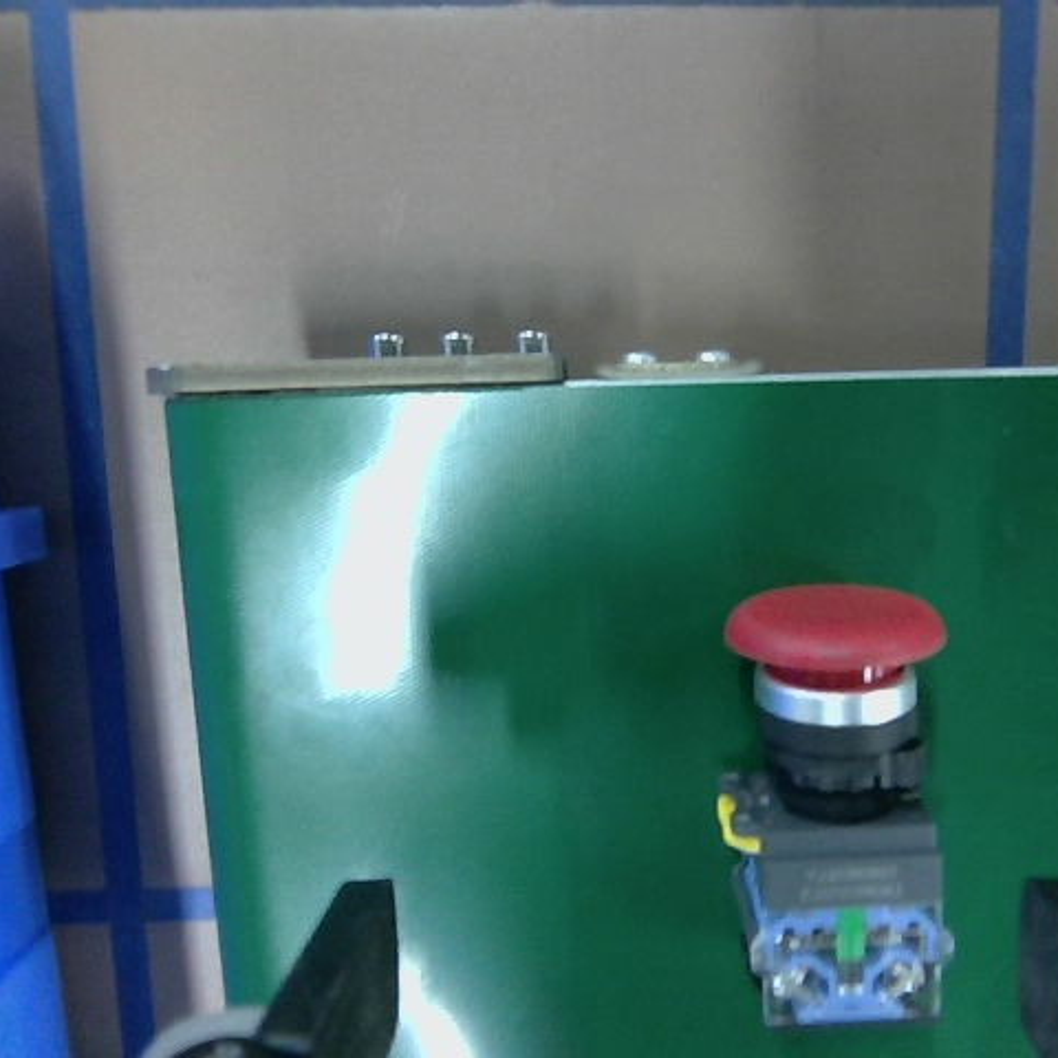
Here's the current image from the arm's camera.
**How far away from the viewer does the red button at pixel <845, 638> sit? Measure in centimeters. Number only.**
18.9

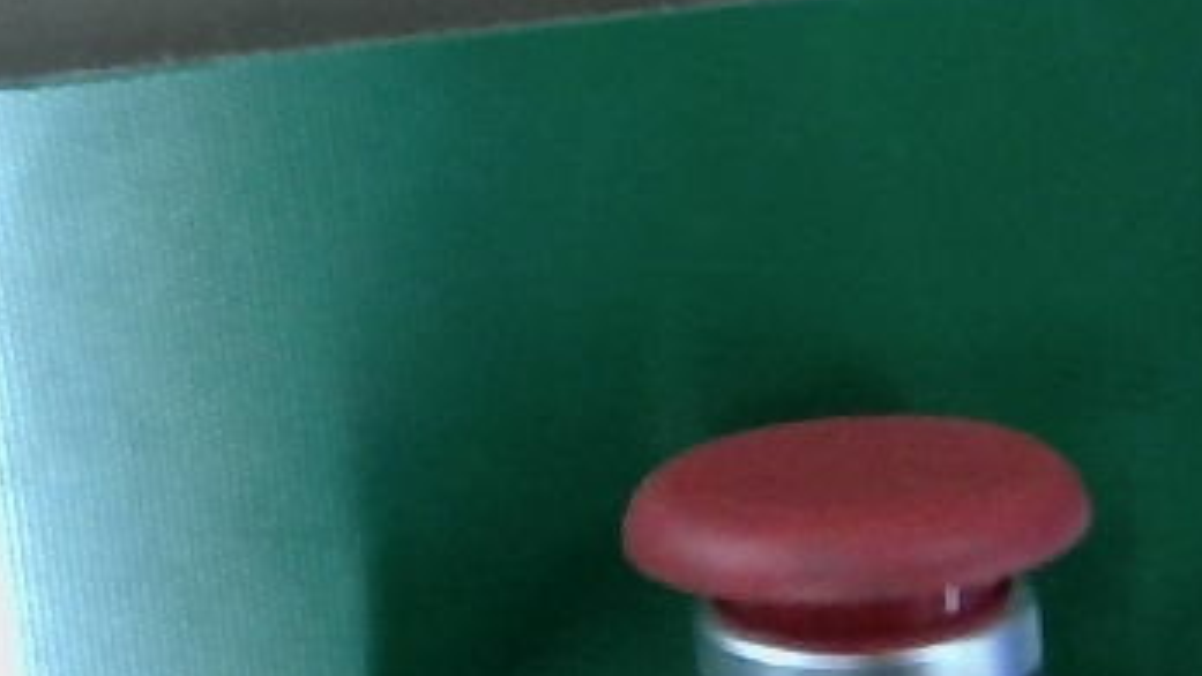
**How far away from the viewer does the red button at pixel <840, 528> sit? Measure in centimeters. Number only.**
13.9

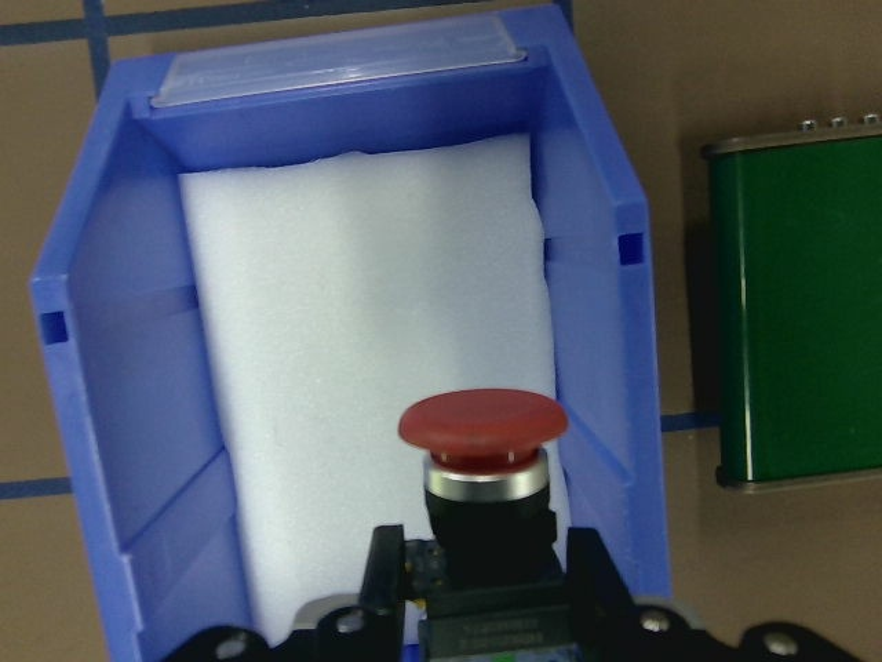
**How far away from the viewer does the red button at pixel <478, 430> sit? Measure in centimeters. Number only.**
13.4

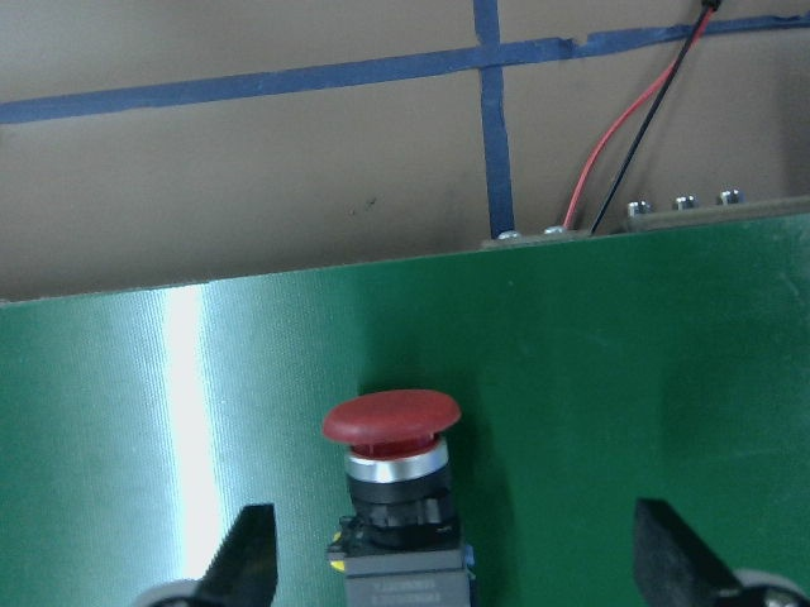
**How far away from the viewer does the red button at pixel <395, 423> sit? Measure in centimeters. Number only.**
16.9

